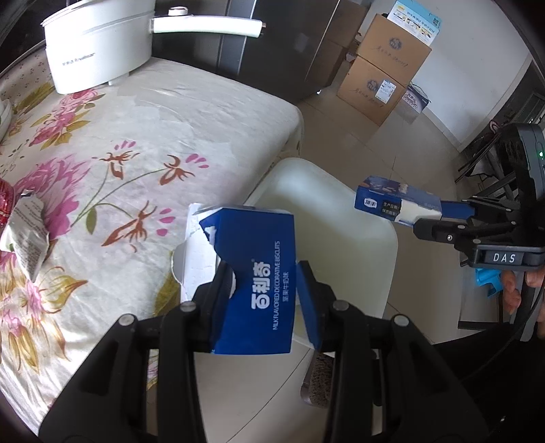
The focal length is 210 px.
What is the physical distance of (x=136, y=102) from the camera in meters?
0.220

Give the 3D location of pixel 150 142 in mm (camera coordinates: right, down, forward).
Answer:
(-120, -77, 191)

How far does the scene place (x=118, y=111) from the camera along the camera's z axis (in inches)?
8.09

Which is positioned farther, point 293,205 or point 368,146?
point 368,146

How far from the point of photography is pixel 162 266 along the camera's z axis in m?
0.137

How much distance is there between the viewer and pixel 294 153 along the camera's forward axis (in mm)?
310

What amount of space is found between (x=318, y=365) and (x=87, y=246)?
0.450 m

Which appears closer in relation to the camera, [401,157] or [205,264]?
[205,264]

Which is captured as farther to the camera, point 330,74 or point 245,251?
point 330,74

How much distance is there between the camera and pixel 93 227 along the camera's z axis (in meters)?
0.134

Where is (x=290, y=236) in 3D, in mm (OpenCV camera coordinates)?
(16, 13, 125)

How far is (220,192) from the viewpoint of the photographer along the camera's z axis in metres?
0.180

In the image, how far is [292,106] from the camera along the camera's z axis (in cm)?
28.1

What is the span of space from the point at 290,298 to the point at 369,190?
122 mm

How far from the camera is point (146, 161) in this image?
0.586ft

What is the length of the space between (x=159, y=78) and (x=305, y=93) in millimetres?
708

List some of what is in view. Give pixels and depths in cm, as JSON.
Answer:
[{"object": "torn blue biscuit box", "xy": [254, 279], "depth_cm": 11.2}, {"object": "flowered counter", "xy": [119, 143], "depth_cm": 18.1}]

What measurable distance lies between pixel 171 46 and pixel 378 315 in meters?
0.758
